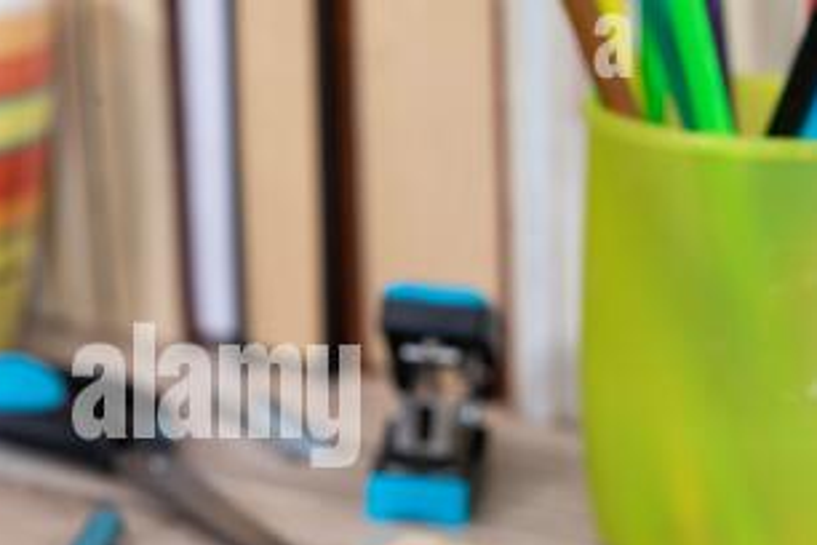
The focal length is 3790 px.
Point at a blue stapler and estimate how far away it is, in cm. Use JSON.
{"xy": [436, 404], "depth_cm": 96.7}
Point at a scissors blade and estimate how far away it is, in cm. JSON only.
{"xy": [214, 514], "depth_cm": 94.6}
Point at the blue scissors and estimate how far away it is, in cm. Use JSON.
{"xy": [137, 460], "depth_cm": 97.6}
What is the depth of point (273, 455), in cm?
100.4
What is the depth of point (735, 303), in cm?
87.9
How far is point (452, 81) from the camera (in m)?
0.996
